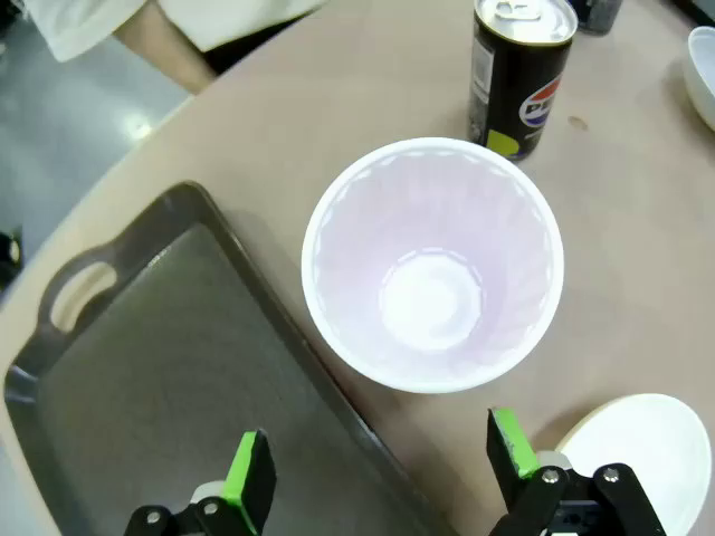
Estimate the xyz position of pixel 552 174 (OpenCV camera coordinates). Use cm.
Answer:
(14.8, -7.4, 26.3)

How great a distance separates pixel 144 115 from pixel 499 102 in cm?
143.4

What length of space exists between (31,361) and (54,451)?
0.075 meters

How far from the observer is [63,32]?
0.910 feet

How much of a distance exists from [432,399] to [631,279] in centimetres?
16.8

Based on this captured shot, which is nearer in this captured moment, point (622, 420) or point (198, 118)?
point (622, 420)

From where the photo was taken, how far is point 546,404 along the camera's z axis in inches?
8.90

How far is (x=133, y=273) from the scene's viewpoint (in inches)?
10.14

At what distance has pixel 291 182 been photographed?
272mm

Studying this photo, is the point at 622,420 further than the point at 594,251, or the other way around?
the point at 594,251

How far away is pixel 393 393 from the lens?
23.4 cm

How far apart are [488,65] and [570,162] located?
4.96 inches

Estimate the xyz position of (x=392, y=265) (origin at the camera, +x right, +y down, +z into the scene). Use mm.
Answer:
(25, -7, 232)

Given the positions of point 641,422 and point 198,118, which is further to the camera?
point 198,118

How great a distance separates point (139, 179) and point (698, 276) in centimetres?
45.3

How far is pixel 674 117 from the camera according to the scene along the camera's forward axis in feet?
0.890

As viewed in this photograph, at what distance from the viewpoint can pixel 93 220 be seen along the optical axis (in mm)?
277

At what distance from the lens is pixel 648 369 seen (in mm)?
225

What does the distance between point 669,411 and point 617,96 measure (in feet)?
0.866

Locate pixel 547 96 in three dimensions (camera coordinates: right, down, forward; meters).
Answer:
(0.111, -0.101, 0.192)

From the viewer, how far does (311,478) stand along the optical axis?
218 millimetres
